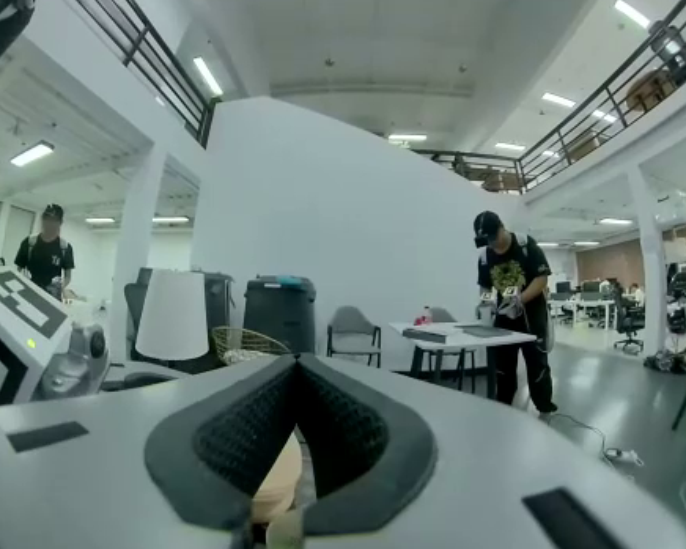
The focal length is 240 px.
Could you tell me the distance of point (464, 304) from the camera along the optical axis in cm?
266.1

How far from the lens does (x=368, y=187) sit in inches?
102.84

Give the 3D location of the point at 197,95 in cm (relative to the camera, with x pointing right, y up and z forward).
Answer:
(-195.9, 248.9, 231.9)

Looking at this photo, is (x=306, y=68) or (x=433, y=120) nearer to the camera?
(x=306, y=68)

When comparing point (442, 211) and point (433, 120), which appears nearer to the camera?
point (442, 211)

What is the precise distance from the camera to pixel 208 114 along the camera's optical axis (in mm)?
2630

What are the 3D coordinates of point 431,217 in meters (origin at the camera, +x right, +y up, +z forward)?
(1.034, 0.625, 2.664)

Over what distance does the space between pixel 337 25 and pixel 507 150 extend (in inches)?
242.86

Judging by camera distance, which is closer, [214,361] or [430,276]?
[214,361]

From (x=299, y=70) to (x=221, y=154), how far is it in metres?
3.638

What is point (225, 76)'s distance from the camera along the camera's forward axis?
3890mm

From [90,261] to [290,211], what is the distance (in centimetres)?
635.8

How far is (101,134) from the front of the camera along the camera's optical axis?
151.3 centimetres

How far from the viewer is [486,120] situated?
4.919 meters

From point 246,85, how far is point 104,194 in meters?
3.665

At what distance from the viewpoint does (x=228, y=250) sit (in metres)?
2.515

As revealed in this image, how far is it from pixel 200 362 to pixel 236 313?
1134 millimetres

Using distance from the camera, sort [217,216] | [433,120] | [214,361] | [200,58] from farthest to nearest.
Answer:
[433,120] → [200,58] → [217,216] → [214,361]

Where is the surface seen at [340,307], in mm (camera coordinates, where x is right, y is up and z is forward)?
(-21, -349, 2530)

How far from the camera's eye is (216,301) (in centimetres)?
191.5

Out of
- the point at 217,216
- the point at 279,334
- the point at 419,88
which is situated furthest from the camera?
the point at 419,88

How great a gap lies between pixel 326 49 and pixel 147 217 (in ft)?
16.387

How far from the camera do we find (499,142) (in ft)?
19.461
